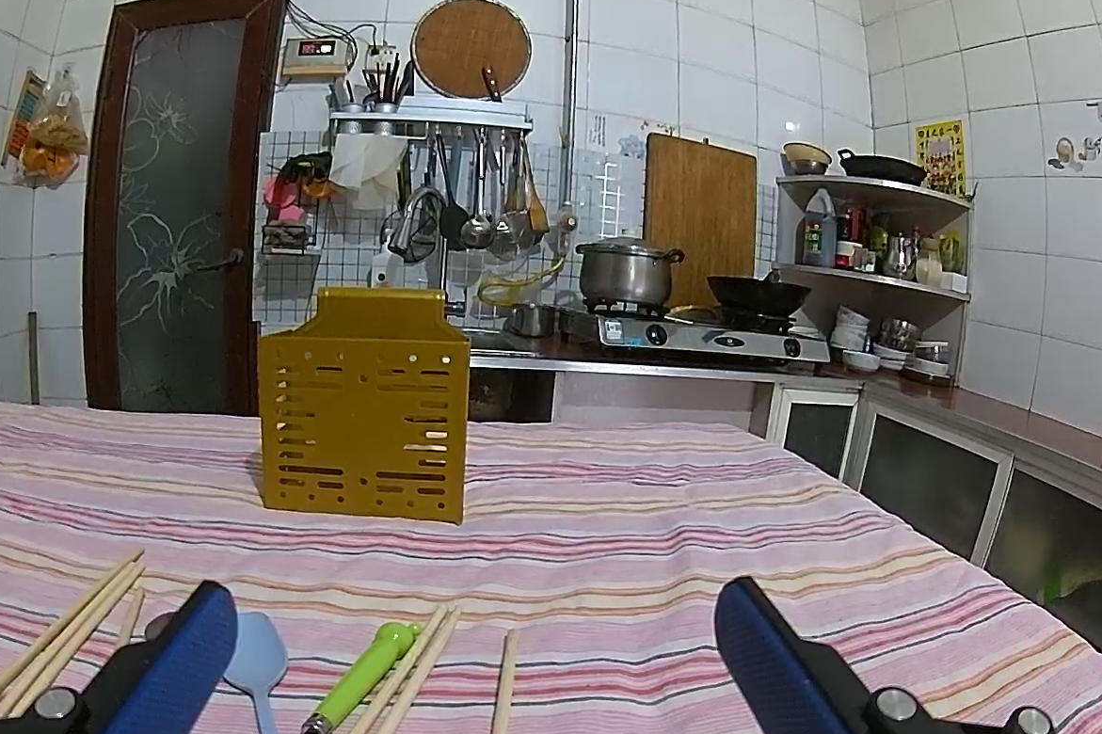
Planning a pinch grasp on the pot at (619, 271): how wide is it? around 23.2 centimeters
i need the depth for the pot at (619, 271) around 138.9 centimeters
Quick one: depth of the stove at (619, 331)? around 130.6 centimeters
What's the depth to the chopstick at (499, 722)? around 21.7 centimeters
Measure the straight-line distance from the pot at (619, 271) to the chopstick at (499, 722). around 131.5 centimeters
